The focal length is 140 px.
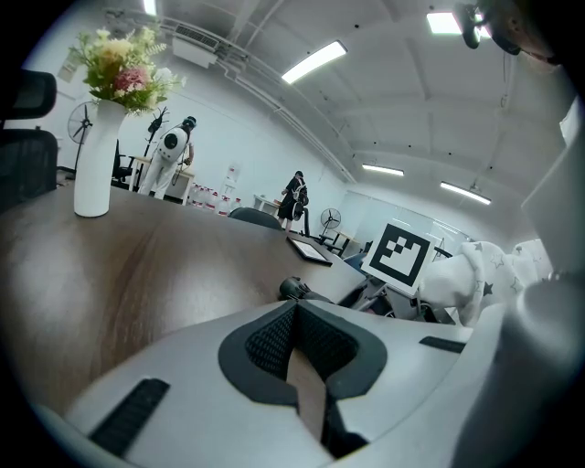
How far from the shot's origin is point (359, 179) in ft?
15.033

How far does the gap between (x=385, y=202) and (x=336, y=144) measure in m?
2.340

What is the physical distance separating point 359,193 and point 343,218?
105.5 cm

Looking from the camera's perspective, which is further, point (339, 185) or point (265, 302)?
point (339, 185)

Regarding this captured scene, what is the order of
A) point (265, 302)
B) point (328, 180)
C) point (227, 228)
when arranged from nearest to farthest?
1. point (265, 302)
2. point (227, 228)
3. point (328, 180)

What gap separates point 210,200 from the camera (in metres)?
2.383

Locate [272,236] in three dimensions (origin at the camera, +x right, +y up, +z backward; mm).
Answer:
(-89, -12, -595)

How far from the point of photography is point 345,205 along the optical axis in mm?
4735

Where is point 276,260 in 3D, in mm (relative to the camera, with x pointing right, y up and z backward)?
(-48, -78, -385)

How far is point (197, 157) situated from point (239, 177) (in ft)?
3.072

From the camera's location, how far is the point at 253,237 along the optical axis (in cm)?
47.4

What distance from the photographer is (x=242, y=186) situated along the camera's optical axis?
2912mm

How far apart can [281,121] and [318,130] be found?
112.3cm

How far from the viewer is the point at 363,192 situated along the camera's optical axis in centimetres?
438.5

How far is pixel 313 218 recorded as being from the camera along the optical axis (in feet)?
14.936

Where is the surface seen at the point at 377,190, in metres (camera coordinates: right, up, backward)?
(2.765, 1.424, -4.065)

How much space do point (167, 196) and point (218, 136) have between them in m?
1.562

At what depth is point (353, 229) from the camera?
14.221 ft

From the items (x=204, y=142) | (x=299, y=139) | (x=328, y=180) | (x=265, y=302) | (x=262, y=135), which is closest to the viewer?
(x=265, y=302)

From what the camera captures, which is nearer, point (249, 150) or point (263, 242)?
point (263, 242)

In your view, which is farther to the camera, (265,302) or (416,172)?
(416,172)

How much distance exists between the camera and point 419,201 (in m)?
3.106

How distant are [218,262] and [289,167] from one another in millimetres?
3558
